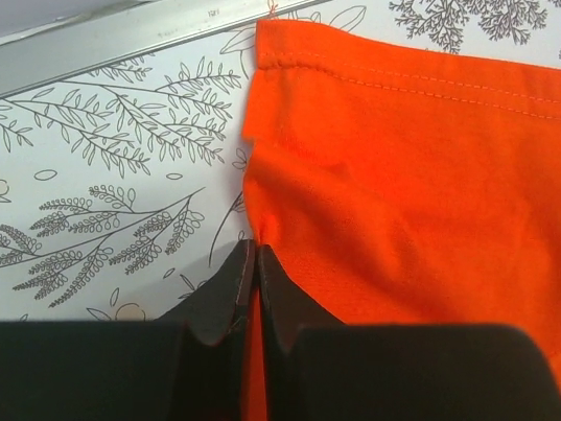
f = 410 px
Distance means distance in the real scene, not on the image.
Find the distance between point (127,191) and point (113,100).
36 mm
What depth does the camera see point (113,100) at?
152 mm
What's the depth of point (127,191) in this frame?
150 mm
Which of point (442,48) and point (77,206) is at the greater distance from the camera?
Point (442,48)
From point (442,48), how far is point (543,88)?
44 mm
